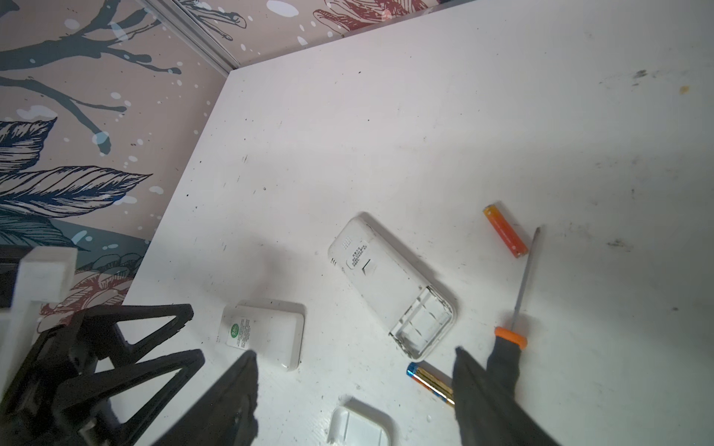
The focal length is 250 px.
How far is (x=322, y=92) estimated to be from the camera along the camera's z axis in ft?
1.279

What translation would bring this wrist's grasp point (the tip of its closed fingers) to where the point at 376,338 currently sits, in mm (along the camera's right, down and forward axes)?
(20, 51, 133)

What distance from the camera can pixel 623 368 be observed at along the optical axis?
14.7cm

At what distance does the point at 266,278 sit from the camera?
32.6 centimetres

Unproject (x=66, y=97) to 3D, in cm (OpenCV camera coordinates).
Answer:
(-53.9, -21.1, 46.5)

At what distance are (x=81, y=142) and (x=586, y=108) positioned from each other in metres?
0.780

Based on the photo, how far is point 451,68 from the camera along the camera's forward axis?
0.907 feet

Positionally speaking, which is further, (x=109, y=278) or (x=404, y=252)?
(x=109, y=278)

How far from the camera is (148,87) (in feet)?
1.811

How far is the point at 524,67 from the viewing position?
0.234 metres

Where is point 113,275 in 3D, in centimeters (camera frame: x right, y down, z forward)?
(-54.7, 11.9, 56.4)

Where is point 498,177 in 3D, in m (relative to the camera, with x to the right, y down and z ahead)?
(0.123, -0.033, 0.216)

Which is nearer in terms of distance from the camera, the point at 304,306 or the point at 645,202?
the point at 645,202

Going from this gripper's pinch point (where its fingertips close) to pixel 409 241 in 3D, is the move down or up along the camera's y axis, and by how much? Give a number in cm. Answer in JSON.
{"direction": "up", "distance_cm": 3.1}

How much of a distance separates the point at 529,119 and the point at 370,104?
7.06 inches

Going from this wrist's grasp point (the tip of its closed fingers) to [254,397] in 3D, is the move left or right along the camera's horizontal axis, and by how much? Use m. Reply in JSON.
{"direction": "left", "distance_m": 0.036}

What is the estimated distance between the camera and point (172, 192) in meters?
0.621

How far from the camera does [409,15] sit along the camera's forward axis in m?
0.370

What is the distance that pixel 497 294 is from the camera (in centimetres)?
19.0

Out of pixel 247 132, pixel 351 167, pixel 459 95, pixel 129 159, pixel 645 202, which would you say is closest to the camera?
pixel 645 202

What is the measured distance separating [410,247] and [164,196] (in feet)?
2.114

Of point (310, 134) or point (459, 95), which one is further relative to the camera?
point (310, 134)

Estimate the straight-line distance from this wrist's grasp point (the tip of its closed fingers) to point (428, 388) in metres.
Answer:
0.128

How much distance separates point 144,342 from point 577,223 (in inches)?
15.57

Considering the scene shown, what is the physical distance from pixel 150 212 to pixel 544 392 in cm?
75.7

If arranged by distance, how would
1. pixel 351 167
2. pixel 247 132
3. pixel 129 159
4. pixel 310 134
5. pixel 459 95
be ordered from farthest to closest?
pixel 129 159, pixel 247 132, pixel 310 134, pixel 351 167, pixel 459 95

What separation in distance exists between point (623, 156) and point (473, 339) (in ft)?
0.530
